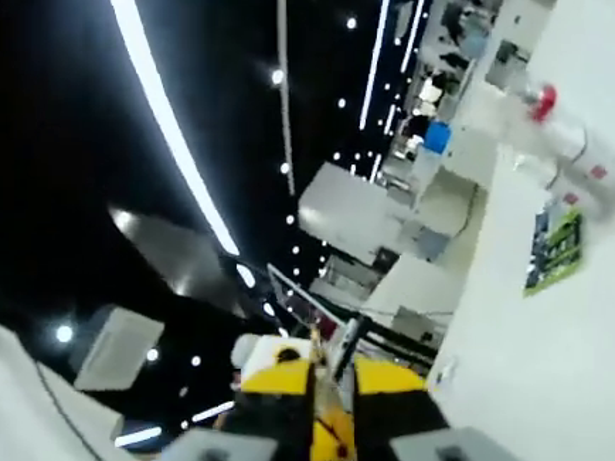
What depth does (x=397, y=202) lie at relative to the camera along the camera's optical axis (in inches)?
157.63

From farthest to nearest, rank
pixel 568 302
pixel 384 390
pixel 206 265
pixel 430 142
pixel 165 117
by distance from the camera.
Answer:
1. pixel 430 142
2. pixel 165 117
3. pixel 206 265
4. pixel 568 302
5. pixel 384 390

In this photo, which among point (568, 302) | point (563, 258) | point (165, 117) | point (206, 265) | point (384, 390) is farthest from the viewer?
point (165, 117)

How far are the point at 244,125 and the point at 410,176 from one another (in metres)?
2.08

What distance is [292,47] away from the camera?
3011 millimetres

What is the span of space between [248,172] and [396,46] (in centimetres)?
400.9

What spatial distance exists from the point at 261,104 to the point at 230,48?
904 millimetres

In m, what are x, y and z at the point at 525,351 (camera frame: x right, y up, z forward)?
(0.243, -0.139, 0.249)

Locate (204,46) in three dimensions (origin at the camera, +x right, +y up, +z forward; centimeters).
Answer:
(-93.0, 159.0, 211.8)

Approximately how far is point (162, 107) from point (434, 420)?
6.858 feet

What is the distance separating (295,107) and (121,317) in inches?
127.94

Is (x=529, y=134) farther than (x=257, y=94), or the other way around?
(x=257, y=94)

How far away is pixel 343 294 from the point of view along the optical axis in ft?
17.85

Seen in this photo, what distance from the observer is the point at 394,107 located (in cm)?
533.7

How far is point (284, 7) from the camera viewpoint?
225.0 cm

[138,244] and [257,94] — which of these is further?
[257,94]

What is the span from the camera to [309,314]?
31.19 inches

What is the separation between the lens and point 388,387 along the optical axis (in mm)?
84

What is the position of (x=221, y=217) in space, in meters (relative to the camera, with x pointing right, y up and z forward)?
(-0.922, 0.135, 3.101)

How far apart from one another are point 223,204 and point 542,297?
360.5 cm

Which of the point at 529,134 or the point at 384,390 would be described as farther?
the point at 529,134

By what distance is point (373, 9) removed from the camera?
3.76 meters

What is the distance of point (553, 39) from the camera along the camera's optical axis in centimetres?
44.0
